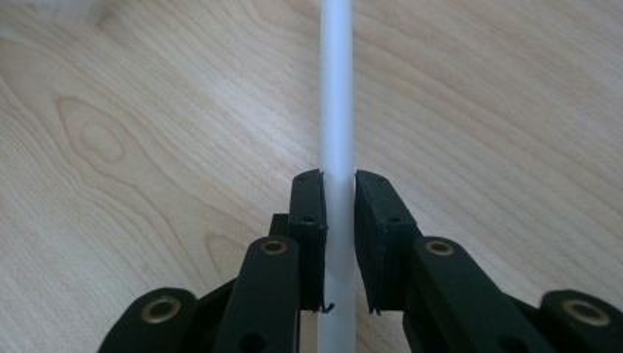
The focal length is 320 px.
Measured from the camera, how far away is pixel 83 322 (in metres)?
0.12

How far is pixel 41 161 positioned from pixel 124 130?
3.8 cm

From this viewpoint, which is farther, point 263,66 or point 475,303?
point 263,66

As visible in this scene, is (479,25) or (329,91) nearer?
(329,91)

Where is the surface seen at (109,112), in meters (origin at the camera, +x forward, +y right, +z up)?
(0.148, -0.094, 0.030)

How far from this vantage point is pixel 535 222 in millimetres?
129

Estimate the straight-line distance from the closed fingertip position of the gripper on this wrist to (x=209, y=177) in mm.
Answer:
59

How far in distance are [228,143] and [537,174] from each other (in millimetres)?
133

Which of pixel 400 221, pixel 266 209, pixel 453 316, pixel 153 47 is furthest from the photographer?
pixel 153 47

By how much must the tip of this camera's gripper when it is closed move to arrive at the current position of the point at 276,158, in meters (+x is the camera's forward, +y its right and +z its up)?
(0.027, -0.024, 0.014)

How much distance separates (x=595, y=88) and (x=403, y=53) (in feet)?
0.29

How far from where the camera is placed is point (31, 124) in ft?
0.48

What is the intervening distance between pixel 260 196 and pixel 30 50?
0.455 ft

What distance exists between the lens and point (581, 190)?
5.19 inches

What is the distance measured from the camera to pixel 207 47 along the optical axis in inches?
6.11

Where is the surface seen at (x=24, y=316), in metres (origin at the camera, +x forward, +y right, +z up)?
(0.125, -0.113, -0.055)

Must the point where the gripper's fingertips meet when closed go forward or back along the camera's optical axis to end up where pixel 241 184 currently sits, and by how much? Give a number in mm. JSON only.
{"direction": "forward", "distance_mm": 25}

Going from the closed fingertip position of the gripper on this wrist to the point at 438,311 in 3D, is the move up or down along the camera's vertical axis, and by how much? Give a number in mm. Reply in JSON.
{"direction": "down", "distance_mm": 17}

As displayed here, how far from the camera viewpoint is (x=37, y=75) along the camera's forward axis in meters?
0.15

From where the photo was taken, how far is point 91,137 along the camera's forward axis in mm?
145

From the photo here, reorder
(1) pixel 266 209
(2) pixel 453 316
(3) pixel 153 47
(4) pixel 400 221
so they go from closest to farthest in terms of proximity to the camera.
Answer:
1. (2) pixel 453 316
2. (4) pixel 400 221
3. (1) pixel 266 209
4. (3) pixel 153 47

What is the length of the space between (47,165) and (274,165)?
102 mm

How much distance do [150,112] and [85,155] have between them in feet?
0.11

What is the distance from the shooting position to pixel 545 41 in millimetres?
150

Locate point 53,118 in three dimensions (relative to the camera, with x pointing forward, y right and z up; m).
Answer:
(0.147, -0.120, 0.027)

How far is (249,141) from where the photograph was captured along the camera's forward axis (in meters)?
0.14
